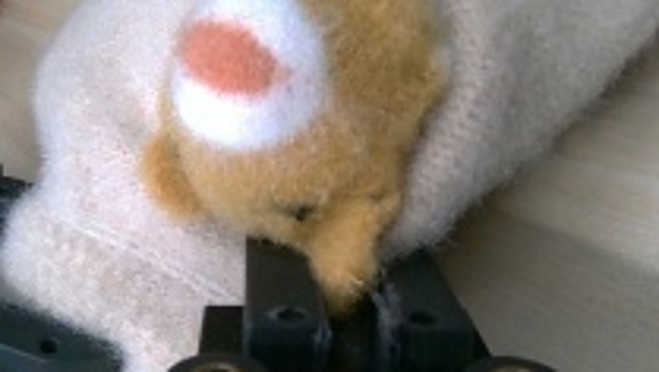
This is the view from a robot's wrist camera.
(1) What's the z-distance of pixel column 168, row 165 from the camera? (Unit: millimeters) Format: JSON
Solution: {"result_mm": 103}
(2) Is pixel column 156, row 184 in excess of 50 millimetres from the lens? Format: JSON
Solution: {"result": true}
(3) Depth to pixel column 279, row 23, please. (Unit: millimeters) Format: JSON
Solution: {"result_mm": 81}
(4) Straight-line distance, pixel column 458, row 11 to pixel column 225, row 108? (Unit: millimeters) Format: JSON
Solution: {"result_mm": 30}
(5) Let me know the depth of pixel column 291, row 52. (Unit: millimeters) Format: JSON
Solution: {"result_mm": 81}
